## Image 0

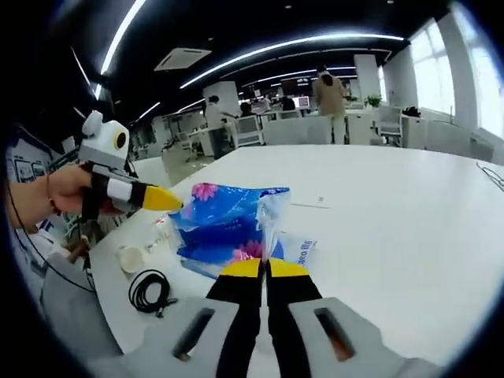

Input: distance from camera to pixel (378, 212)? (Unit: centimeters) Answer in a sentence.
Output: I'd estimate 34.0 centimetres.
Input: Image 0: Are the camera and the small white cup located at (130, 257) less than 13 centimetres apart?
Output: no
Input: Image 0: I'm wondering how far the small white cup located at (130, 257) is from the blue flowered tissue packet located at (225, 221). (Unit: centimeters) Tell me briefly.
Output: Somewhere around 35.6 centimetres.
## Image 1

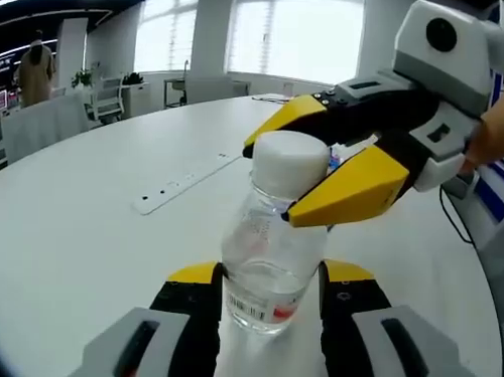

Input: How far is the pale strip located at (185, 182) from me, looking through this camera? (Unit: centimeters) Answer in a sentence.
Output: The camera is 38.6 centimetres from the pale strip located at (185, 182).
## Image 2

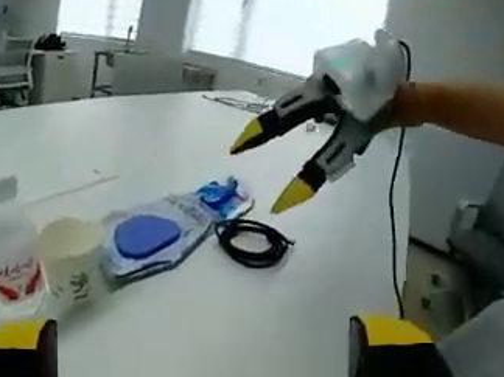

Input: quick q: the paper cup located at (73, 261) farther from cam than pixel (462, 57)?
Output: no
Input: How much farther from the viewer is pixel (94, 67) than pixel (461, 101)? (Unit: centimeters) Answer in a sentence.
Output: My estimate is 256.2 centimetres.
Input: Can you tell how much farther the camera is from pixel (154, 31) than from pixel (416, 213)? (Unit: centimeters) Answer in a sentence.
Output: Pixel (154, 31) sits 53.8 centimetres further back.
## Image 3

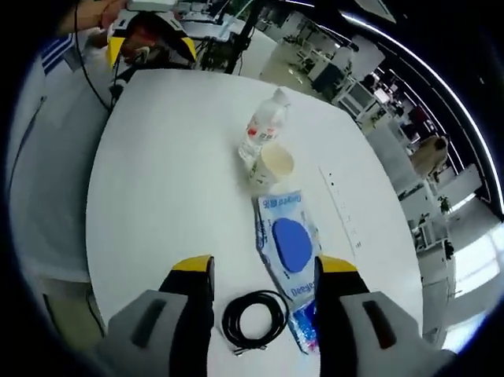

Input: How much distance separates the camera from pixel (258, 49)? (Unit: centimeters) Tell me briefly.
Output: Approximately 145.3 centimetres.
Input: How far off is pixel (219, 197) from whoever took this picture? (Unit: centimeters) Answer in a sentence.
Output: The camera is 29.6 centimetres from pixel (219, 197).
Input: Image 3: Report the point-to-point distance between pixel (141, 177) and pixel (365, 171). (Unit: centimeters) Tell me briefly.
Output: approx 75.7 centimetres
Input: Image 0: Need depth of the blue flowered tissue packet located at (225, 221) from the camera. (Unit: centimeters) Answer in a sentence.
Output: The blue flowered tissue packet located at (225, 221) sits about 15.7 centimetres away.
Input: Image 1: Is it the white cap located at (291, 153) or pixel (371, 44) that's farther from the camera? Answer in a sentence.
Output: Pixel (371, 44) is farther.
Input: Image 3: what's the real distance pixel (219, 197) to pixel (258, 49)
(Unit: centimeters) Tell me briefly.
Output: 196.0 centimetres or so.
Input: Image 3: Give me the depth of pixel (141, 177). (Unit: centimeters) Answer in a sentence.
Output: I'd say 24.5 centimetres.
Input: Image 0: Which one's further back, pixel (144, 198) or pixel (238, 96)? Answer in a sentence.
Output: Pixel (238, 96) is further.
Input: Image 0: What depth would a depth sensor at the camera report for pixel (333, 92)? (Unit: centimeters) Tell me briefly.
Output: 208.5 centimetres or so.
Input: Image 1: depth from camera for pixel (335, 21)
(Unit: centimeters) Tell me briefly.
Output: Roughly 169.8 centimetres.
